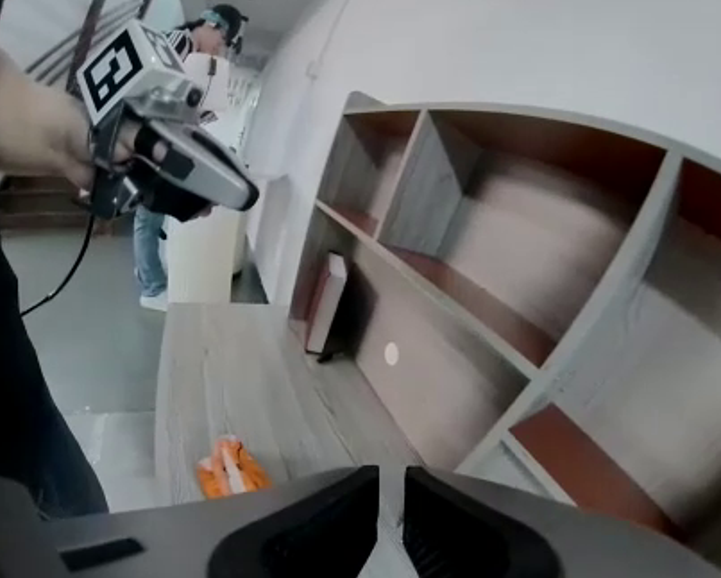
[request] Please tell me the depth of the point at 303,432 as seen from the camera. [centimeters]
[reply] 45.3 centimeters
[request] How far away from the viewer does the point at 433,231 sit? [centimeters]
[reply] 46.4 centimeters
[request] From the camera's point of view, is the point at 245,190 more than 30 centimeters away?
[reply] no
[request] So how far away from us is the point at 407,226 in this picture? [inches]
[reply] 17.2 inches
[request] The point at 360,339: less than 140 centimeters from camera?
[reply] yes
